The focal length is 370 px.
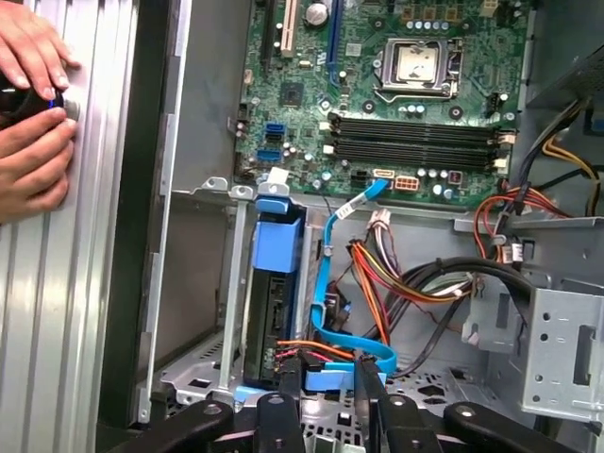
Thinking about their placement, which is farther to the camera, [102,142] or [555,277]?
[102,142]

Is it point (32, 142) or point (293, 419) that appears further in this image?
point (32, 142)

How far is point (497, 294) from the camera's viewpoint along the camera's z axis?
10.99 inches

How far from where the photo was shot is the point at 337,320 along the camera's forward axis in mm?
332

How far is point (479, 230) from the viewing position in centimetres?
32.0

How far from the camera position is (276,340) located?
210mm

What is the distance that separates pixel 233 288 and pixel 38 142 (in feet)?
0.975

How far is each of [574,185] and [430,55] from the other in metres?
0.168

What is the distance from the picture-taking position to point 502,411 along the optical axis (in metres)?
0.274

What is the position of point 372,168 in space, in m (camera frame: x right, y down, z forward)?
(0.063, -0.056, 0.336)

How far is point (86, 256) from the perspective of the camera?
1.321 ft

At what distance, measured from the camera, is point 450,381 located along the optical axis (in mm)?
316

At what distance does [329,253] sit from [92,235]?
27.6cm

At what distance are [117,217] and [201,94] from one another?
0.423 feet

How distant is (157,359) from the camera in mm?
247

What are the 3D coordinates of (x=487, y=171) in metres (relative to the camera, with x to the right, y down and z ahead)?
(0.161, -0.052, 0.321)

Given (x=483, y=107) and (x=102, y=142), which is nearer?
(x=483, y=107)

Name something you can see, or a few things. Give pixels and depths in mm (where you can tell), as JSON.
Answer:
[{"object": "disk", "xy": [274, 293], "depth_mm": 210}, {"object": "blue data cable", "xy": [326, 274]}]
